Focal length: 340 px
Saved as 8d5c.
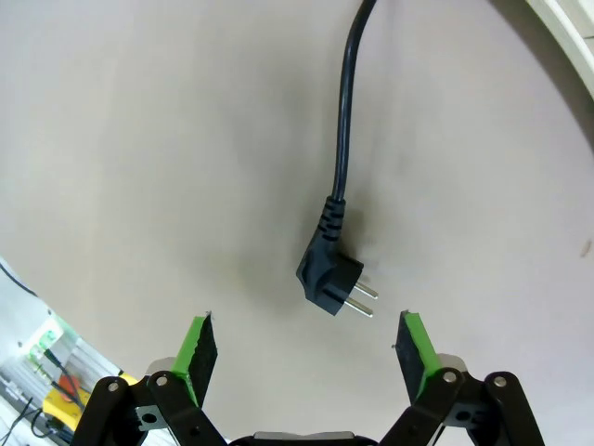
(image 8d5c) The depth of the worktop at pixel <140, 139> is 193 millimetres.
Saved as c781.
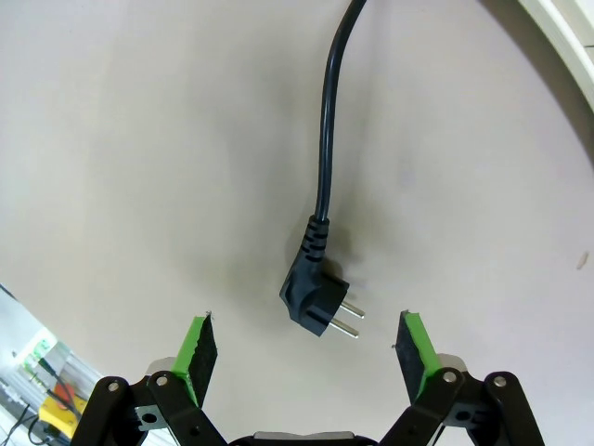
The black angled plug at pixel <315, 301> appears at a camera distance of 180 millimetres.
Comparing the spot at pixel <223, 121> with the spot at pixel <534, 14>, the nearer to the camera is the spot at pixel <534, 14>.
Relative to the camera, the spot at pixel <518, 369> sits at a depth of 234 millimetres.
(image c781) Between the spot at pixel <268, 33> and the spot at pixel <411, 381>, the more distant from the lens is the spot at pixel <268, 33>.
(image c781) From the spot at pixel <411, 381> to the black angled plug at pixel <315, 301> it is 78 millimetres.
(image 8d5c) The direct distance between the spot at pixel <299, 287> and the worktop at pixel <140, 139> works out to 143 millimetres.
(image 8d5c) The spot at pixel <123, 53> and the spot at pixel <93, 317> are 209 millimetres apart.
